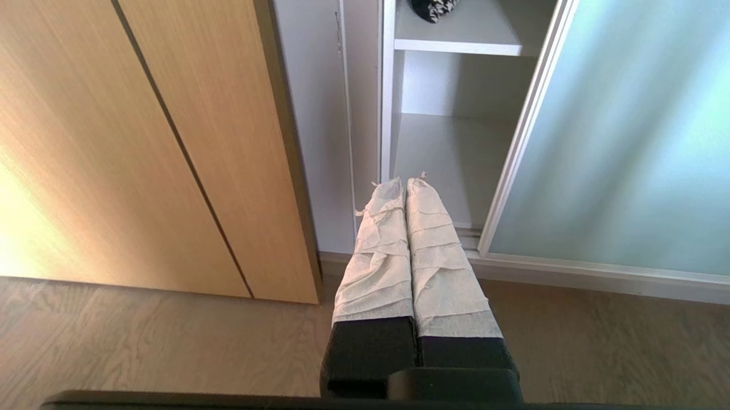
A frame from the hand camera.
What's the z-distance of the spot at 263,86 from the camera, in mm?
Maybe 438 mm.

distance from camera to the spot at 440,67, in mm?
The spot at 440,67 sits about 1159 mm away.

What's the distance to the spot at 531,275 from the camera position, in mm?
Estimated at 882 mm.

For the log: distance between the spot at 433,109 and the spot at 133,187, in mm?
About 959 mm apart.

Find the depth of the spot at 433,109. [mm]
That's 1274 mm.

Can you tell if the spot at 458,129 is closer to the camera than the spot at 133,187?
No

